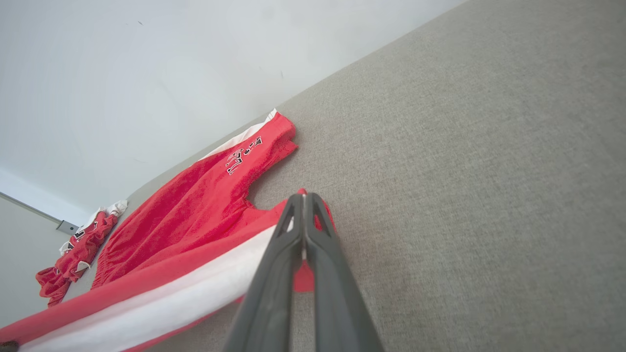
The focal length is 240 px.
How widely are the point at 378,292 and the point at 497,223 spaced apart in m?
0.081

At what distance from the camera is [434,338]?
127mm

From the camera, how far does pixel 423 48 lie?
282 mm

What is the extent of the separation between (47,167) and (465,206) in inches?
51.40

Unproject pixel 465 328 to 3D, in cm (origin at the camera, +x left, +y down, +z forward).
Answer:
(-7.8, 6.9, 12.2)

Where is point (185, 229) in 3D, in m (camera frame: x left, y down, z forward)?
(0.158, 0.042, 0.291)

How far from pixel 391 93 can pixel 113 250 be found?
0.398 metres

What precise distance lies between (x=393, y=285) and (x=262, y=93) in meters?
0.564

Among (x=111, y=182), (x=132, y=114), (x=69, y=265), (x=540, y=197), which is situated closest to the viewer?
(x=540, y=197)

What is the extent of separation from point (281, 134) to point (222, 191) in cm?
9.7

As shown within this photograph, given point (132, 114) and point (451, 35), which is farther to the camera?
point (132, 114)

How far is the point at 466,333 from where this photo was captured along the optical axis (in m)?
0.121

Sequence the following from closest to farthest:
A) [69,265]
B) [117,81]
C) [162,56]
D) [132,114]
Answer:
[69,265]
[162,56]
[117,81]
[132,114]

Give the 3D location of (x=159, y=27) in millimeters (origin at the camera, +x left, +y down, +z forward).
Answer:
(332, -359, 494)

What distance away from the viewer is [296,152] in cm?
28.6

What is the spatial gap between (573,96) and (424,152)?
10.1 centimetres

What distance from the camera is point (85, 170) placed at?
0.845m

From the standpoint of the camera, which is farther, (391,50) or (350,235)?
(391,50)

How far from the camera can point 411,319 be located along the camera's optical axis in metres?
0.137

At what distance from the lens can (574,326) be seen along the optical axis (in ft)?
0.330

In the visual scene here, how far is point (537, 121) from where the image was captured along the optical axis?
157 mm

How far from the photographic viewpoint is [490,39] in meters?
0.231

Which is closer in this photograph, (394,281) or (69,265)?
(394,281)
